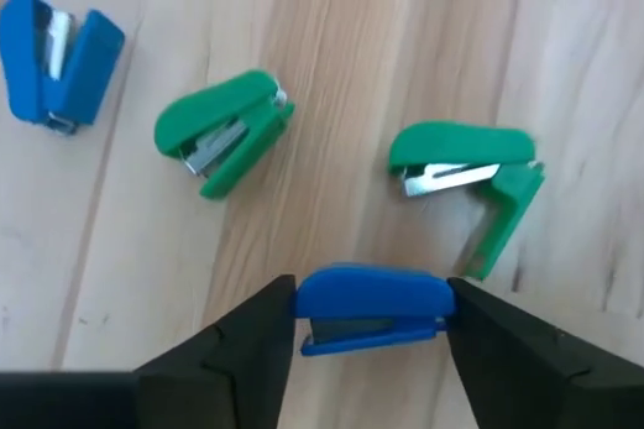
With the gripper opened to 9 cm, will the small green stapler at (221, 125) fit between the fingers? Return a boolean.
true
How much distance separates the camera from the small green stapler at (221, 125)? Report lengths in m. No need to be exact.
0.12 m
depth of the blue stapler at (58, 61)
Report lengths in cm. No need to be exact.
12 cm
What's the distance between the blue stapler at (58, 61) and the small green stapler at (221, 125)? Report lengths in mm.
56 mm
